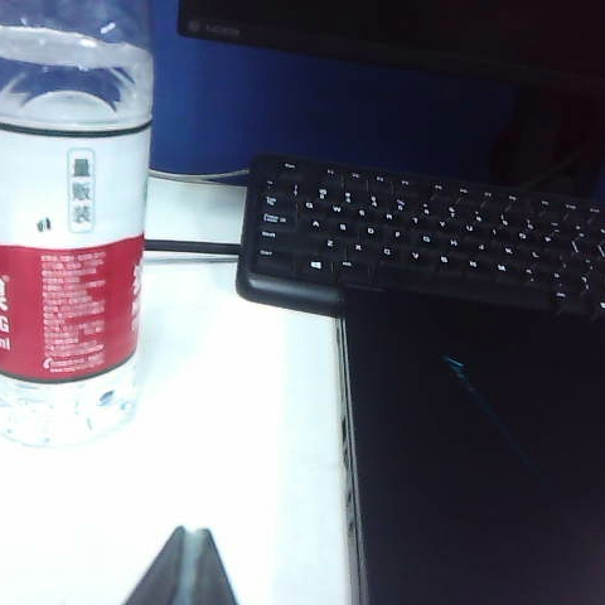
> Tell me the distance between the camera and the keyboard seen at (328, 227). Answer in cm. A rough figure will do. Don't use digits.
thirty-nine centimetres
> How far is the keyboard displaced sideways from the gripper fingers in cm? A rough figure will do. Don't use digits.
six centimetres to the right
